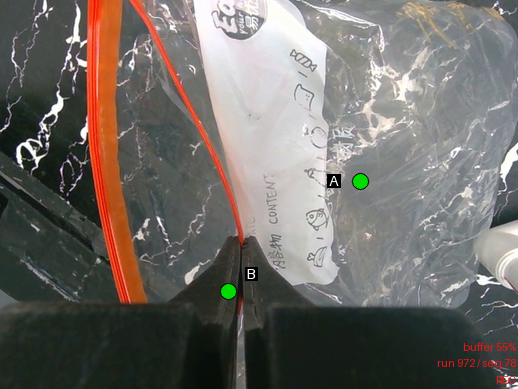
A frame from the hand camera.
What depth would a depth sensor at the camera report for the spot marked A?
about 292 millimetres

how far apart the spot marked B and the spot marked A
about 227 millimetres

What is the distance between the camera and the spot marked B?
about 86 millimetres

